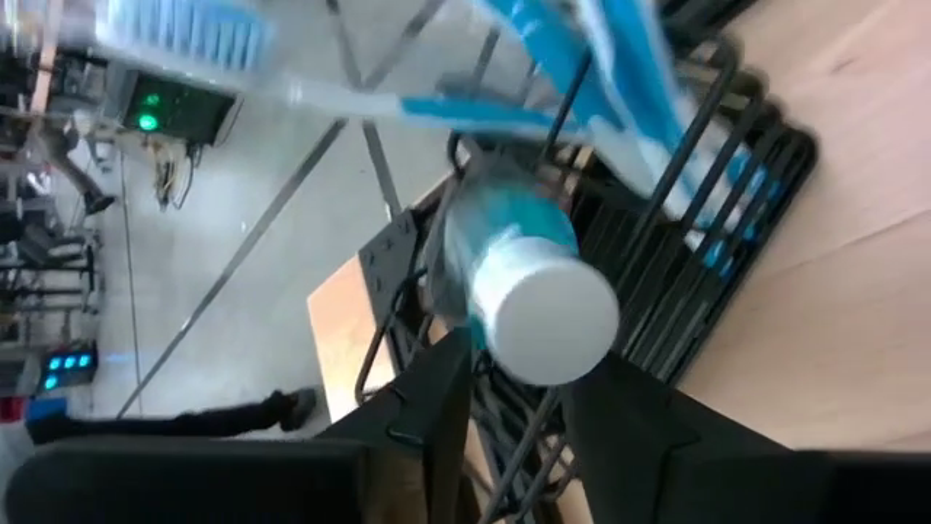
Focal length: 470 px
To point right at the white cap seen at <546, 315>, I need to shift 0.2 centimetres right and 2.3 centimetres up.
The depth of the white cap seen at <546, 315> is 7.4 centimetres.
